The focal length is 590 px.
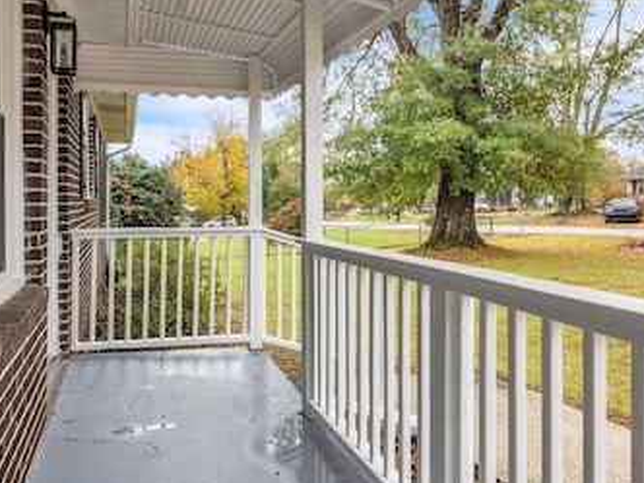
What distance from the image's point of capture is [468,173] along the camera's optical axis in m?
8.39

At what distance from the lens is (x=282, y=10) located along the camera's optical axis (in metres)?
3.98

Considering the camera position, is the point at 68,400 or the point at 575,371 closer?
the point at 68,400

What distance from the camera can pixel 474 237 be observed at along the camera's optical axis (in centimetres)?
809

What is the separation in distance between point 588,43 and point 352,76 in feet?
13.4

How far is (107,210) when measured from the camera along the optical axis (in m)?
9.82

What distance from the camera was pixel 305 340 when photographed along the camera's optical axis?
3.34 metres

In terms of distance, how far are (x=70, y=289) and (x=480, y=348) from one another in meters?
3.41

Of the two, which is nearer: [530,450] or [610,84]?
[530,450]

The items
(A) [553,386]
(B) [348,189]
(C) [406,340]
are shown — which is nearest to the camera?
(A) [553,386]

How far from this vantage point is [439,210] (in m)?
8.68

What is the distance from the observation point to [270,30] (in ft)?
14.4

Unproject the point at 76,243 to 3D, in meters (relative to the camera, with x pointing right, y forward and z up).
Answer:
(-1.83, 4.23, -0.02)

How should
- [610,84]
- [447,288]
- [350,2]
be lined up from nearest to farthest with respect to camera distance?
[447,288]
[350,2]
[610,84]

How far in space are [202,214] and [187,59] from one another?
31.7ft

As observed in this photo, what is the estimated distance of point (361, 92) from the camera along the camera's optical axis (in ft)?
34.9

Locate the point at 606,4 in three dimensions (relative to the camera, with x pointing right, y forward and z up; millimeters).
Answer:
(3280, 7261, 2779)

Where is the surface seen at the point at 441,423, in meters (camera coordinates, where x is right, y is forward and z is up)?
(0.37, 1.98, -0.57)

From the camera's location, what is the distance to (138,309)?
5.60 metres

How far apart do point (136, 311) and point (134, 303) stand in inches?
9.8

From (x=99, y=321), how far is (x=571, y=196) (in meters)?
5.30

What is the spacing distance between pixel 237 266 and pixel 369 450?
952cm
